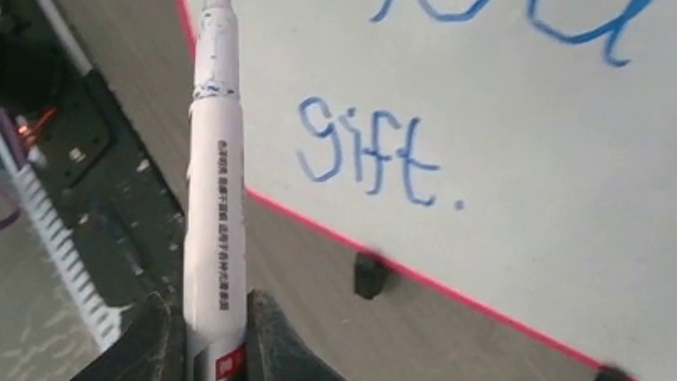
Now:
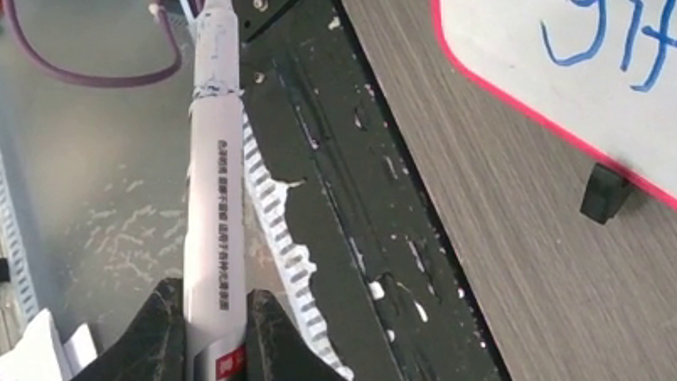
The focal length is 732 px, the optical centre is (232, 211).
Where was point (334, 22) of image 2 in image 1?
[142, 165]
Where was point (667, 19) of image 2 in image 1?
[376, 142]
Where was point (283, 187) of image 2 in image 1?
[116, 312]
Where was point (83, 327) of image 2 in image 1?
out of view
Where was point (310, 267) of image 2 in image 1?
hidden
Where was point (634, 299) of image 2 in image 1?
[406, 356]
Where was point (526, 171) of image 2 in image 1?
[311, 267]
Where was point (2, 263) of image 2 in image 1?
out of view
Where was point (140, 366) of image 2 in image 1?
on the gripper
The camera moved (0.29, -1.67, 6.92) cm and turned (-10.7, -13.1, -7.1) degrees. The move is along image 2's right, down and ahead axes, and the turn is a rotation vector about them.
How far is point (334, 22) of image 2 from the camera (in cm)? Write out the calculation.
Match in image 1: (142, 165)
Lens distortion: small
With the camera's turn undone = (142, 165) rotated by (10.7, 13.1, 7.1) degrees = (325, 24)
Parallax in x = 325 - 334 = -9 px, too small to triangulate
Depth by eye ~ 49.0 cm
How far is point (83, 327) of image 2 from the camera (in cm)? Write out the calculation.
Match in image 1: out of view, so can't triangulate
Depth by eye ~ 70.7 cm
